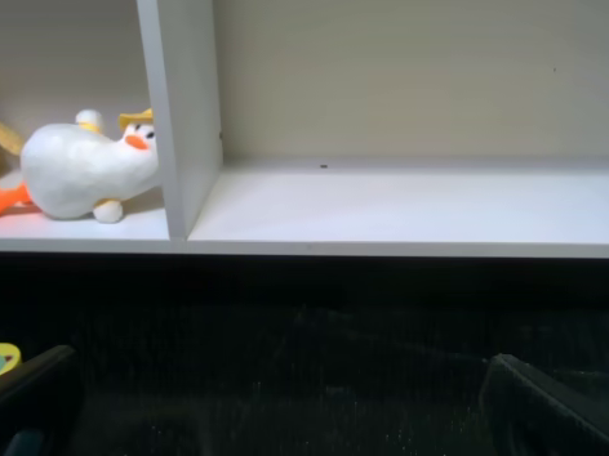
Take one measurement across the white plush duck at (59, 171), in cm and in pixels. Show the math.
True span ≈ 7.6 cm
Edge pixels: (58, 124), (60, 218)
Apparent span = √((60 - 58)² + (218 - 124)²) = 94 px
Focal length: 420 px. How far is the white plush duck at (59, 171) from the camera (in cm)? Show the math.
Distance = focal length × true span / apparent span = 420 × 7.6 / 94 = 34.0 cm
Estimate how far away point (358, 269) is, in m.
0.410
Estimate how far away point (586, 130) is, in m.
0.447
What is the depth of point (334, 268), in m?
0.412
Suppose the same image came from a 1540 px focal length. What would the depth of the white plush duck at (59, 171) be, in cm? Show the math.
Distance = focal length × true span / apparent span = 1540 × 7.6 / 94 = 124.5 cm
